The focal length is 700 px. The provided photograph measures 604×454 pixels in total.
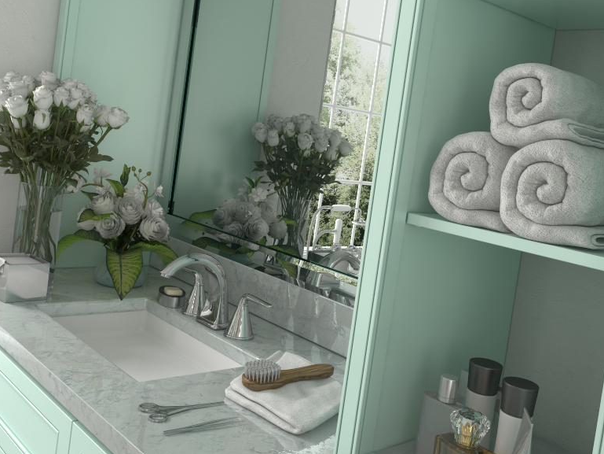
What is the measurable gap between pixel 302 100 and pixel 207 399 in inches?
36.3

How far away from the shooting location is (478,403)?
1.23 meters

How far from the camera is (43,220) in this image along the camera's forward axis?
2.08 meters

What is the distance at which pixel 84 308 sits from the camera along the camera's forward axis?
2043mm

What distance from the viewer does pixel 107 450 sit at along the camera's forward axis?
52.1 inches

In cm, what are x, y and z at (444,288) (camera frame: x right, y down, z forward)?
(27, 11, 132)

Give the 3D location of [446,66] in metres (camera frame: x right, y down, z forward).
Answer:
(0.26, -0.28, 1.21)

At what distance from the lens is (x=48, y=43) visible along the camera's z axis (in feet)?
7.43

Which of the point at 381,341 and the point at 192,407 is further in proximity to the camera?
the point at 192,407

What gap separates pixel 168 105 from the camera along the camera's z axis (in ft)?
8.31

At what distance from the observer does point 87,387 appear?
4.71 ft

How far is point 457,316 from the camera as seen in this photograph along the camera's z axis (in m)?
1.37

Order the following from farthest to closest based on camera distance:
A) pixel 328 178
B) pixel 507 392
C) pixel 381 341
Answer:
pixel 328 178
pixel 381 341
pixel 507 392

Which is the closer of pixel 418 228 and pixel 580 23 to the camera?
pixel 418 228

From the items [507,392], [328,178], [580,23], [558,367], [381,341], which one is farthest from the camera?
[328,178]

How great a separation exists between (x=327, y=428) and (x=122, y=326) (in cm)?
95

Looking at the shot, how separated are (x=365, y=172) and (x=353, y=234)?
166 mm

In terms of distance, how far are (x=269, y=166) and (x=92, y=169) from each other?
2.23 ft

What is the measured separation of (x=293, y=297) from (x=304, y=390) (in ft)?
1.72

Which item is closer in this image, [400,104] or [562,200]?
[562,200]

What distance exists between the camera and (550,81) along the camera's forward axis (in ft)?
3.34

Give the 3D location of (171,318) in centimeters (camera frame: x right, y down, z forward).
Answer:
(-38, 26, 207)

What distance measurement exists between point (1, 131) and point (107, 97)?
389mm
